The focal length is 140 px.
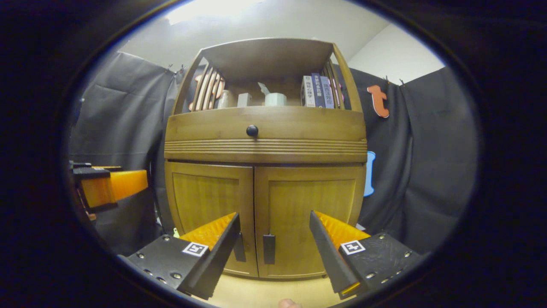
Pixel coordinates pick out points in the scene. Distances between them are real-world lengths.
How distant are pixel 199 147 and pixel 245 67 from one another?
547mm

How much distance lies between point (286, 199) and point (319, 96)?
44.8 cm

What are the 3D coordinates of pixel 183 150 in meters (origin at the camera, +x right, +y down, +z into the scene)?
(-0.226, -0.019, 0.289)

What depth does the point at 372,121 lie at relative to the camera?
671mm

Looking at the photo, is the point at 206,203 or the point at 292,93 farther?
the point at 292,93

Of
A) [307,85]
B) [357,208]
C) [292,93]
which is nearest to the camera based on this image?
[357,208]

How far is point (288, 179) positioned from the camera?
0.904 feet

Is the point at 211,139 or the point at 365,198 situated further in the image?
the point at 365,198

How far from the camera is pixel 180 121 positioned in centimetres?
29.6

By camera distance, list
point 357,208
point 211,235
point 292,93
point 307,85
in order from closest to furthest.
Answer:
point 211,235 → point 357,208 → point 307,85 → point 292,93

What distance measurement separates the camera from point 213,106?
52.3cm

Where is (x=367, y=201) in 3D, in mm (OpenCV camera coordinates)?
(593, 316, 682)

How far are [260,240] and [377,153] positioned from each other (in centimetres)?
82.5

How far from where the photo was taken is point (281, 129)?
0.916 ft

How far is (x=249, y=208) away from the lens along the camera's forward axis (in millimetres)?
280

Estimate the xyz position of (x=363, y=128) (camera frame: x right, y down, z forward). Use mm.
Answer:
(215, -79, 271)

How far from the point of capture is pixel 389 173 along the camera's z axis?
2.202 feet

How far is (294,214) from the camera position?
0.914ft

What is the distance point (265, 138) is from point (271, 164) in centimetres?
6.2

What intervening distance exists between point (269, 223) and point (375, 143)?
80.0cm

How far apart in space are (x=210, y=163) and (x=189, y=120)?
0.472 ft

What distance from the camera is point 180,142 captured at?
0.955 feet
